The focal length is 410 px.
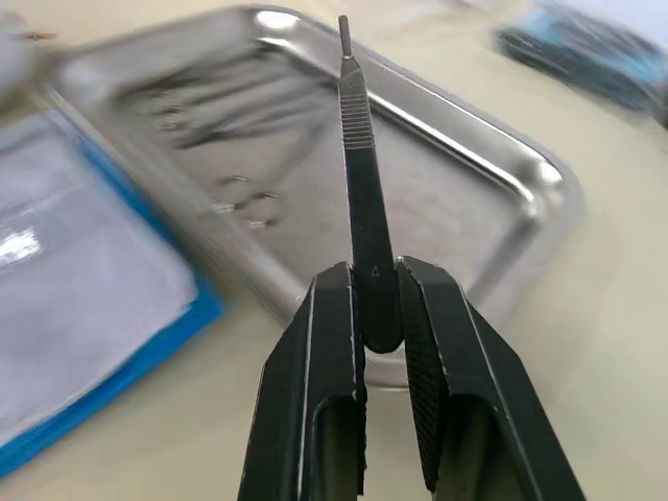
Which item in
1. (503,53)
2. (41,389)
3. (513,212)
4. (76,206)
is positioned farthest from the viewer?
(503,53)

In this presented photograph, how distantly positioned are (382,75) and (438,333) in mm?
284

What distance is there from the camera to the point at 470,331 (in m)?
0.067

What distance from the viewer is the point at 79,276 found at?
0.196 meters

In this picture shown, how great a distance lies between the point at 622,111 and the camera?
0.382 metres

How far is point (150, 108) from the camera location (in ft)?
0.923

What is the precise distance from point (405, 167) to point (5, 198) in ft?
0.793

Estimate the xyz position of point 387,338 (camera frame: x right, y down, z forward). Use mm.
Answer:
(11, 19, 84)

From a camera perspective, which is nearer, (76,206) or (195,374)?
(195,374)

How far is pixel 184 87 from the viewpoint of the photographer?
0.303m

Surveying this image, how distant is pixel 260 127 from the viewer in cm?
29.6

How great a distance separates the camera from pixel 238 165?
26.8 centimetres

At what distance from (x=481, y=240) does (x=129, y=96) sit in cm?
25.8

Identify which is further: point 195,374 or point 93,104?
point 93,104

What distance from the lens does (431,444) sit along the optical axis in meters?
0.065

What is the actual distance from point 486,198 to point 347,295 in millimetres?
226

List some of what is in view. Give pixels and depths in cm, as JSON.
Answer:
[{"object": "slim dark straight instrument", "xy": [357, 167], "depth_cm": 11.7}]

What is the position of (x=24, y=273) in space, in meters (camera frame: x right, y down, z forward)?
(-0.149, 0.013, 0.194)
